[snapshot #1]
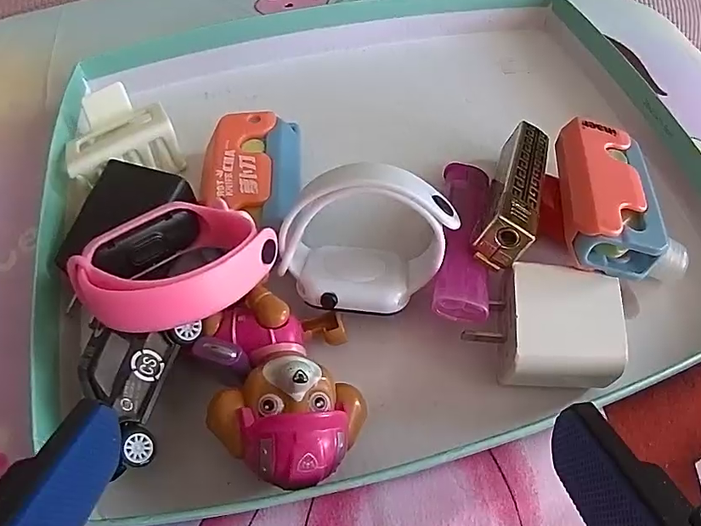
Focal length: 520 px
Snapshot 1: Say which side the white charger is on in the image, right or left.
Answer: right
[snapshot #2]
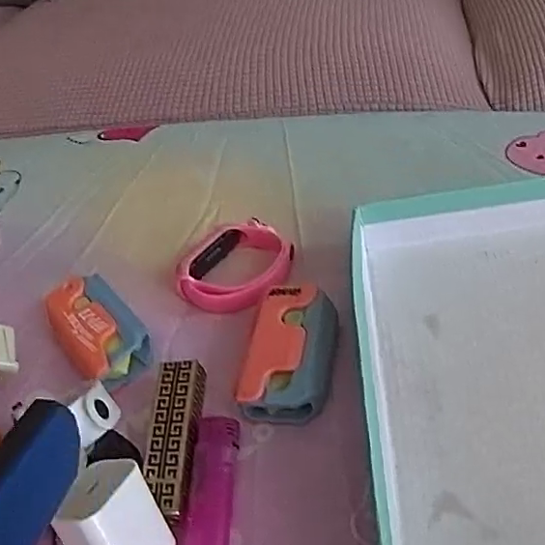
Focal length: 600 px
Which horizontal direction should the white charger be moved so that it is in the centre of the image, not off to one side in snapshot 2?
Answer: right
